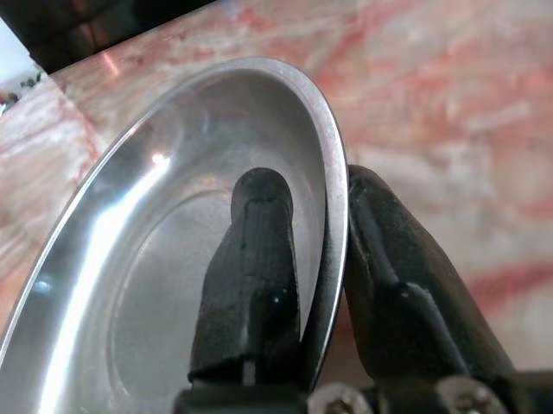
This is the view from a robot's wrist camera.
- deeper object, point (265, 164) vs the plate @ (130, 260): The plate @ (130, 260)
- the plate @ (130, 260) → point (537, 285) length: 18.5 cm
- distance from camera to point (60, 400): 15.5 cm
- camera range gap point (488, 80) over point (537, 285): 9.1 cm
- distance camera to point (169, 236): 18.0 cm
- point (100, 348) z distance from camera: 16.6 cm
